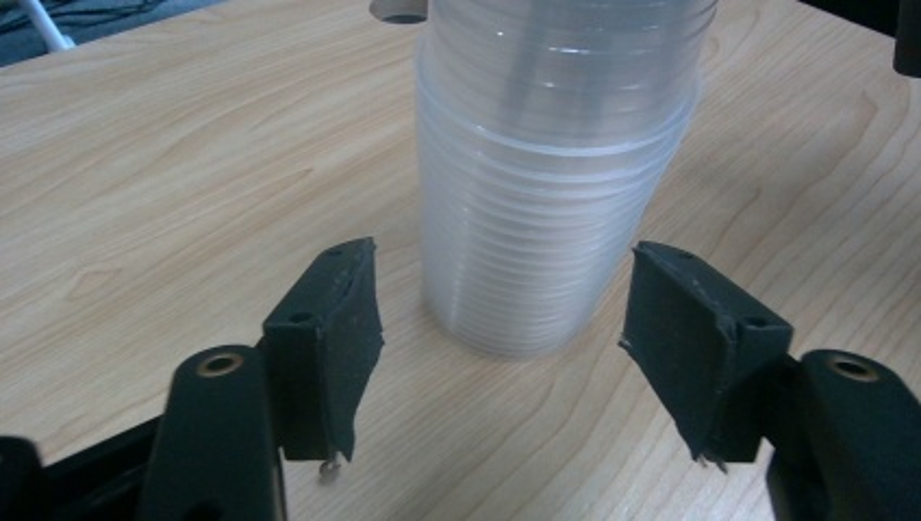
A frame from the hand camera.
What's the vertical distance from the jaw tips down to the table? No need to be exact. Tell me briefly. The tool tip's height over the table is 0.07m.
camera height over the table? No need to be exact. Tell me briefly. The lens's height over the table is 0.16m.
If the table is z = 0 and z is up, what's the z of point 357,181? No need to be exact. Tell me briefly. Measured up from the table, point 357,181 is at 0.00m.
